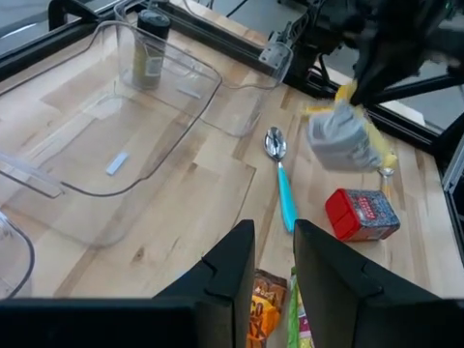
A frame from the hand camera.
1. From the light blue utensil handle at (288,207), is the gripper toward the left or right edge of the image?
Left
2. In the image, going from the light blue utensil handle at (288,207) to the blue-handled spoon at (275,145), is the direction up or down?
Up
3. Is 17 cm of forward travel too little to carry the fingertips to the point where they line up with the blue-handled spoon at (275,145)? True or false?
True
